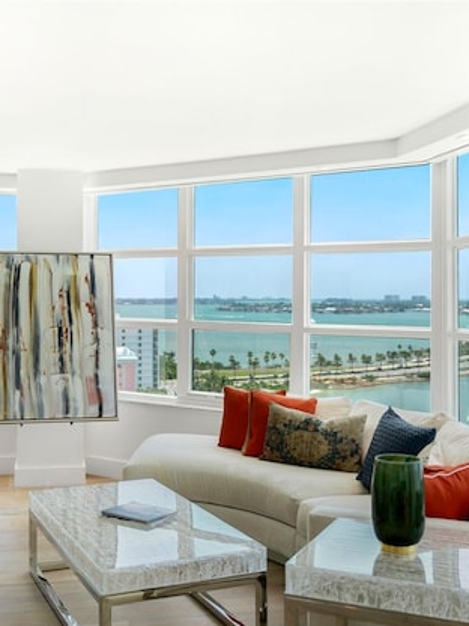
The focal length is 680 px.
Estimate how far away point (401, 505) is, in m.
2.264
